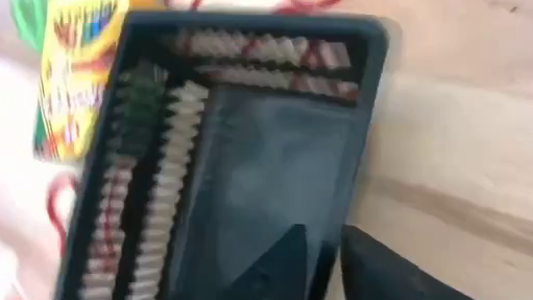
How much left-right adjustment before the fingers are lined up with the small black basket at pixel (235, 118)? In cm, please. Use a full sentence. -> Measured sideways from the fingers, the position of the small black basket at pixel (235, 118) is 4.1 centimetres to the left.
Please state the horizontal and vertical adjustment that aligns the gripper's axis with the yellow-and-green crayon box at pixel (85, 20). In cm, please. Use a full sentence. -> To center the yellow-and-green crayon box at pixel (85, 20) on the tool axis, the gripper moves 13.2 centimetres to the left and 7.4 centimetres up.
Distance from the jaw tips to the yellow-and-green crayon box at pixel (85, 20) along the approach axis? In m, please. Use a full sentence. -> The approach-axis offset between the TCP and the yellow-and-green crayon box at pixel (85, 20) is 0.114 metres.
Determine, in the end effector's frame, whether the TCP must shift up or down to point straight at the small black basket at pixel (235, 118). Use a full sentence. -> For pointing at the small black basket at pixel (235, 118), the required vertical shift in the gripper's frame is up.
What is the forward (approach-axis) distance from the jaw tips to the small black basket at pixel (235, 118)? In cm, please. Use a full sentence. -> Along the tool axis, the small black basket at pixel (235, 118) sits beyond the tool tip by 7.0 centimetres.
